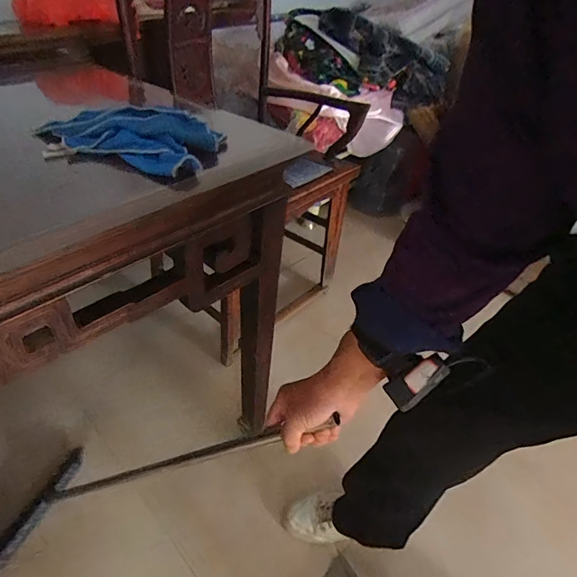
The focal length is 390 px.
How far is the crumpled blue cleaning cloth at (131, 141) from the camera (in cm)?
56.8
